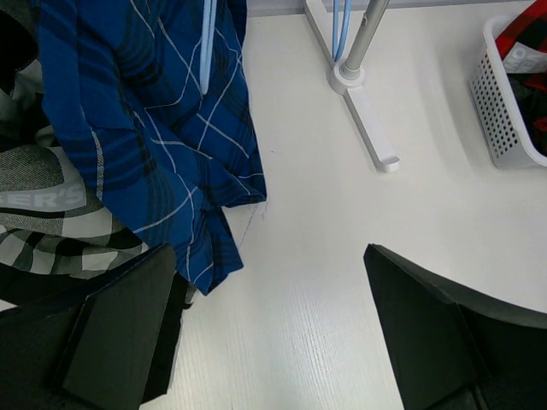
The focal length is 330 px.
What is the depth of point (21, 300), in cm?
37.4
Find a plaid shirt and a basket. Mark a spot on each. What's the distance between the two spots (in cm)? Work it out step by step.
Plaid shirt: at (166, 153), depth ≈ 29.7 cm
Basket: at (511, 149), depth ≈ 50.6 cm
Difference in the image plane ≈ 46.2 cm
Depth difference = 50.6 − 29.7 = 20.9 cm
Total distance = √(difference in the image plane² + depth difference²) = √(46.2² + 20.9²) = 50.7 cm
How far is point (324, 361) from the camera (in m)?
0.450
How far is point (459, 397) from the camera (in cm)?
7.8
